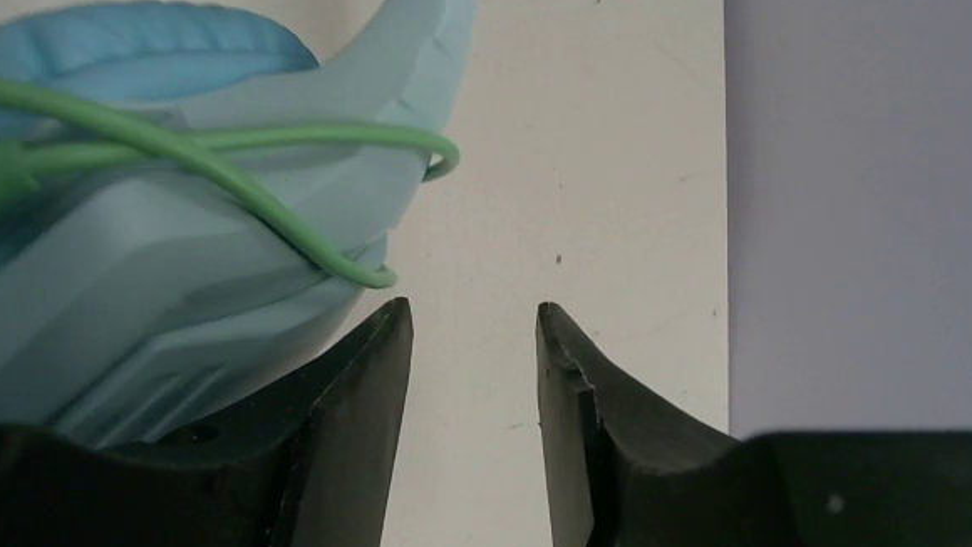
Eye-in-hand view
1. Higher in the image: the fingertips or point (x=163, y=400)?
The fingertips.
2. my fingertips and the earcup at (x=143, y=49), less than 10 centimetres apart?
Yes.
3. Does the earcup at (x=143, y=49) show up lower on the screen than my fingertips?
No.
